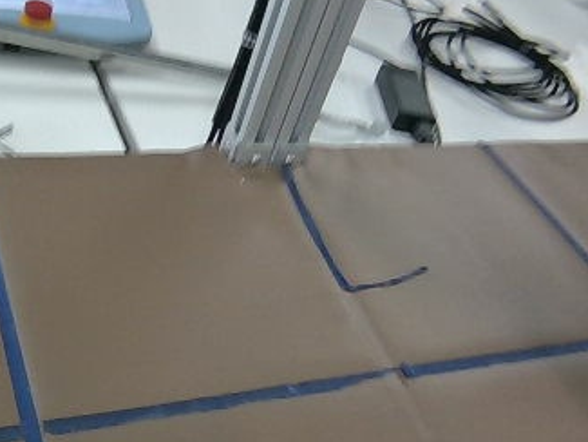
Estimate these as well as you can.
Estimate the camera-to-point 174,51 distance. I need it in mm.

936 millimeters

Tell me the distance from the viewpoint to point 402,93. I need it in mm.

961 millimeters

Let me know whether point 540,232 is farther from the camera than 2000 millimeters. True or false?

False

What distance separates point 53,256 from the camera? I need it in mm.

552 millimeters

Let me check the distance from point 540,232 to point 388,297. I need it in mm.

192 millimeters

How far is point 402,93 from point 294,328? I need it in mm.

458 millimeters

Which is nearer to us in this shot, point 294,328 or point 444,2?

Point 294,328

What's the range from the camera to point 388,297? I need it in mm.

628 millimeters

